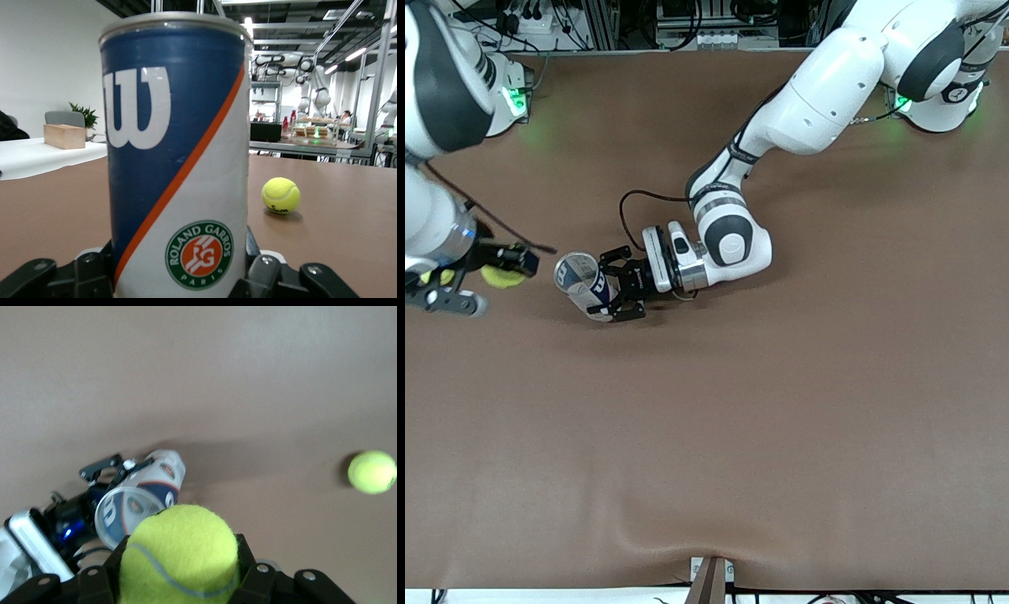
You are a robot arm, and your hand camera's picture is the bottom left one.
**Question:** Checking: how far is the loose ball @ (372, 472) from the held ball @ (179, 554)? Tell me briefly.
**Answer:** About 394 millimeters, straight-line.

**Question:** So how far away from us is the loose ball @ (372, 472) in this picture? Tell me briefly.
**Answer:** Approximately 383 millimeters.

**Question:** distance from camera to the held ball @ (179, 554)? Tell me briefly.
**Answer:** Somewhere near 114 millimeters.

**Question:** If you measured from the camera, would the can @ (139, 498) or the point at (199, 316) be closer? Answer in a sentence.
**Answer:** That's the can @ (139, 498).

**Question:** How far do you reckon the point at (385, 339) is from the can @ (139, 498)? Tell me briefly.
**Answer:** Best guess: 440 millimeters.

